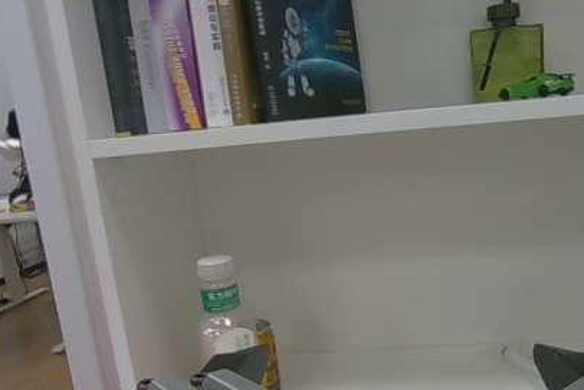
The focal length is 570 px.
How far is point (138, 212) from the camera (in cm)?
65.8
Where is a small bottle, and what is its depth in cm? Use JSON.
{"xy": [229, 331], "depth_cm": 62.0}
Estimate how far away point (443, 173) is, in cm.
78.0
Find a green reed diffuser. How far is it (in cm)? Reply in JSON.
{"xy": [507, 51], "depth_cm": 70.3}
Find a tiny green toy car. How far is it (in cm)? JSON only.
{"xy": [545, 84], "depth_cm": 52.8}
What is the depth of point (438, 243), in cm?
80.2
